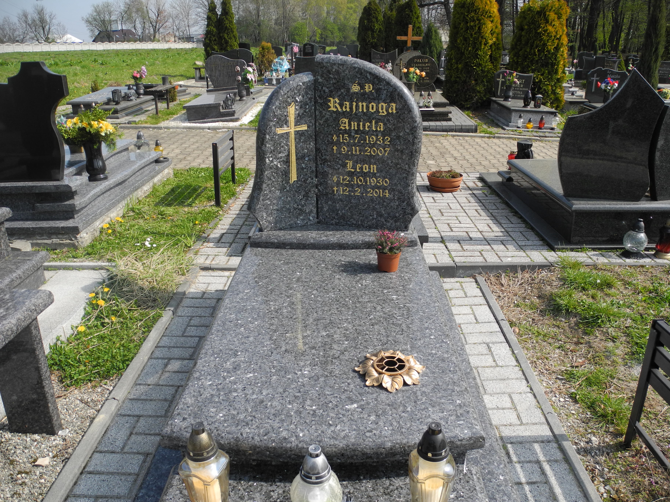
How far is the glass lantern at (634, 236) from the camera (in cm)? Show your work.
Edges: (639, 218), (633, 258)
Actual size ≈ 26.2 cm
Size in pixels = √((639 - 633)² + (258 - 218)²) = 40 px
Focal length ≈ 540 px
Distance from the camera = focal length × actual size / size in pixels = 540 × 26.2 / 40 = 353.7 cm
